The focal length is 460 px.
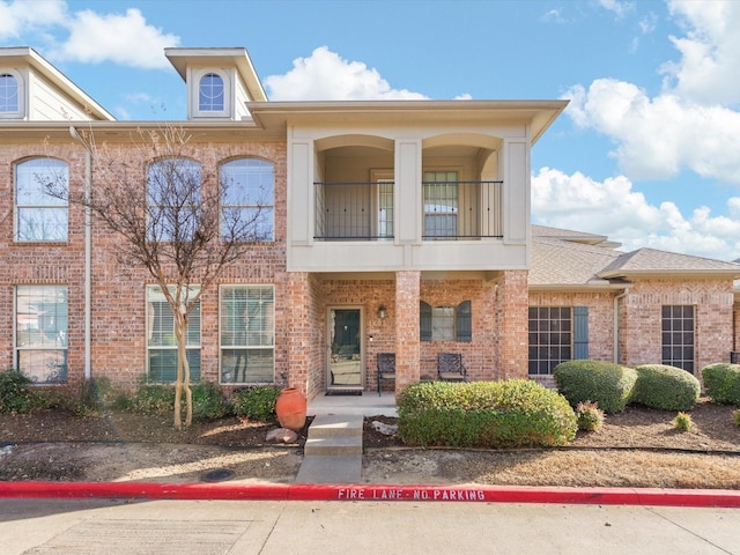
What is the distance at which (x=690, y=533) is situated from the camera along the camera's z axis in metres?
4.96

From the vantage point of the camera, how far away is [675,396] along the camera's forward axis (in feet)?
29.4

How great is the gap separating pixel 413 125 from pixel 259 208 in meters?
3.49

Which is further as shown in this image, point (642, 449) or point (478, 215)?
point (478, 215)

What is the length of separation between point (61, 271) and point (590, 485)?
10344mm

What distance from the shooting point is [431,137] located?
346 inches

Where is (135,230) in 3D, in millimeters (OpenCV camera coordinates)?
(-3823, -765, 7535)

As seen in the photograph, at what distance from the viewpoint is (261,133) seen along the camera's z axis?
9375 millimetres

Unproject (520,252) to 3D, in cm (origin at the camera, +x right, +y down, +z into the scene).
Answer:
(285, -47, 873)

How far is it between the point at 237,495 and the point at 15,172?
28.2ft

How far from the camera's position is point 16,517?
536cm

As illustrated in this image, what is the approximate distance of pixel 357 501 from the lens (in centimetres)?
576

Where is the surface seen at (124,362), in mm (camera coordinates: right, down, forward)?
(-5104, 1765, 9586)

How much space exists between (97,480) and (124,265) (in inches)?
185

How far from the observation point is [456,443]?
7098mm

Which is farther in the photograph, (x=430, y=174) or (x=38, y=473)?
(x=430, y=174)

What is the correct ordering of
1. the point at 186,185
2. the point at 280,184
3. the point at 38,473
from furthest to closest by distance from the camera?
the point at 280,184 > the point at 186,185 > the point at 38,473

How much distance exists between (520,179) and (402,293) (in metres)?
3.10

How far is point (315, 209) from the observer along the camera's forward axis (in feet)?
29.6

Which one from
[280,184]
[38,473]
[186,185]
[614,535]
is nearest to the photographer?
[614,535]

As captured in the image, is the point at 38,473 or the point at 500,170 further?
the point at 500,170

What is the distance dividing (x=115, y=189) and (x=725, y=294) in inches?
529

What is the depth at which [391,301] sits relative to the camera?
10.9 meters
